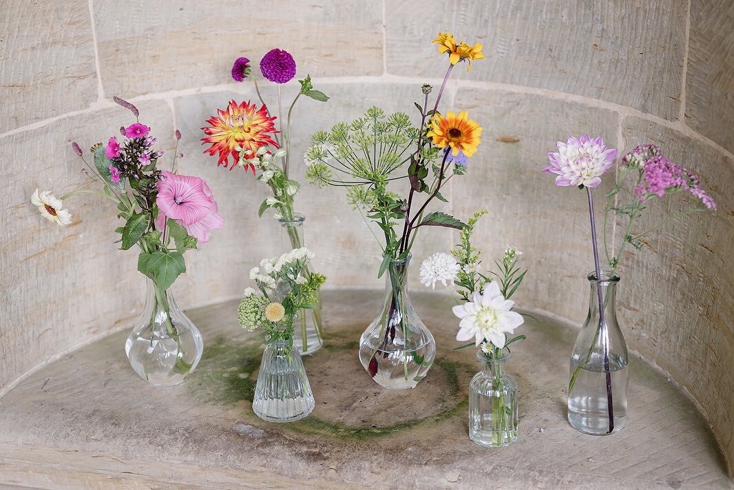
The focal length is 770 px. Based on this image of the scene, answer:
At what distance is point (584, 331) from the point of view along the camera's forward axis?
1.19m

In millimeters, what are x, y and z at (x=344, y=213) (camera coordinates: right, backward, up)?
(-49, -1692, 69)

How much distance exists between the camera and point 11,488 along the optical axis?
1305 mm

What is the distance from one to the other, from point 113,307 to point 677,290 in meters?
1.08

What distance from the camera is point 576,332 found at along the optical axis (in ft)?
4.99

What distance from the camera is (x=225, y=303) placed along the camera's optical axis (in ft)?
5.63

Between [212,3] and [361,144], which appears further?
[212,3]

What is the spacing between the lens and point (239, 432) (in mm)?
1234

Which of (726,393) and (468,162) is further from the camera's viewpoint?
(468,162)

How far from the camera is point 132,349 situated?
1.37 meters

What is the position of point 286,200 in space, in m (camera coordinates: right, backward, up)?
(-0.15, -1.40, 0.08)

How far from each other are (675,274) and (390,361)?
0.50 meters

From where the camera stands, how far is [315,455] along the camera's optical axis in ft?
3.85

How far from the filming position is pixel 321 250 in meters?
1.73

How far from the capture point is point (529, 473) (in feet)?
3.66

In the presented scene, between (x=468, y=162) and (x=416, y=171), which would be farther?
(x=468, y=162)

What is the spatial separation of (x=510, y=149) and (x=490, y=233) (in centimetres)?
18

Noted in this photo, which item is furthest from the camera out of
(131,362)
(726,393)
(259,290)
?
(259,290)

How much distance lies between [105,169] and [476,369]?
0.75 meters

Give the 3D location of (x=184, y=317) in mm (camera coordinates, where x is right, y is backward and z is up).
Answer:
(-329, -1383, -131)

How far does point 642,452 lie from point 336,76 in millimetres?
933

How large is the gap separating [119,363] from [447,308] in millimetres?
684

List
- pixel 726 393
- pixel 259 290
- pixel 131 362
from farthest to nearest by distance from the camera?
1. pixel 259 290
2. pixel 131 362
3. pixel 726 393
